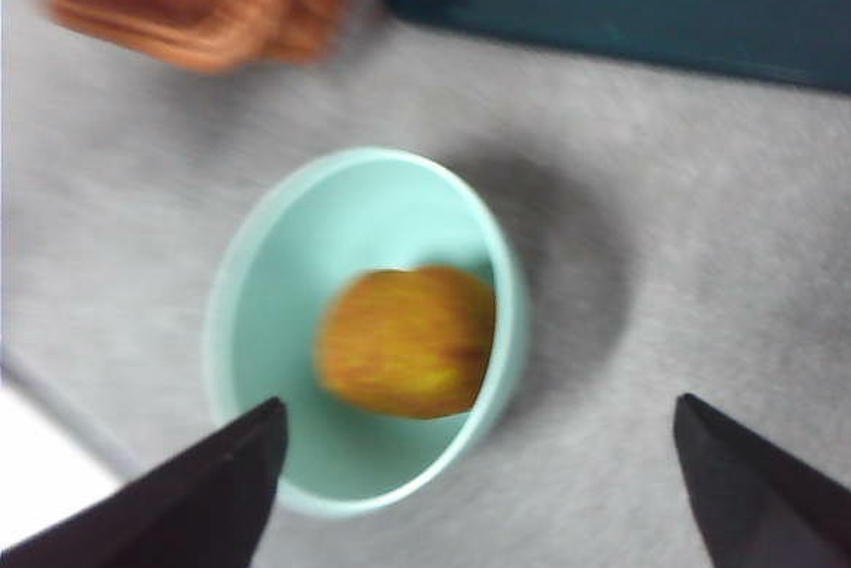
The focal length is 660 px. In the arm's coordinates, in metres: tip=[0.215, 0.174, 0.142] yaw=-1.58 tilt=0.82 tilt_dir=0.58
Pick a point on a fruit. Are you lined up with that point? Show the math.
Fruit: pixel (406, 335)
Spot straight below the gripper: (660, 434)
Offset right in the image ≈ -0.070 m
Offset up in the image ≈ 0.032 m
Image right, in the arm's axes = (cos(yaw), sin(yaw)) = (cos(-1.58), sin(-1.58)) = (-0.009, -1.000)
Image up, in the arm's axes = (-sin(yaw), cos(yaw)) = (1.000, -0.009)
Move = offset right × image right + offset up × image up = -0.070 × (-0.009, -1.000) + 0.032 × (1.000, -0.009) = (0.033, 0.070) m
Goal = tip + move = (0.215, 0.174) + (0.033, 0.070) = (0.248, 0.244) m
Length of the move = √(0.033² + 0.070²) = 0.077 m
Lined up (within 0.02 m)? 0.077 ≥ 0.02, so no
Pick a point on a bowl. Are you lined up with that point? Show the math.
Bowl: pixel (358, 210)
Spot straight below the gripper: (660, 434)
Offset right in the image ≈ -0.099 m
Offset up in the image ≈ 0.083 m
Image right, in the arm's axes = (cos(yaw), sin(yaw)) = (cos(-1.58), sin(-1.58)) = (-0.009, -1.000)
Image up, in the arm's axes = (-sin(yaw), cos(yaw)) = (1.000, -0.009)
Move = offset right × image right + offset up × image up = -0.099 × (-0.009, -1.000) + 0.083 × (1.000, -0.009) = (0.084, 0.098) m
Goal = tip + move = (0.215, 0.174) + (0.084, 0.098) = (0.299, 0.272) m
Length of the move = √(0.084² + 0.098²) = 0.129 m
Lined up (within 0.02 m)? 0.129 ≥ 0.02, so no
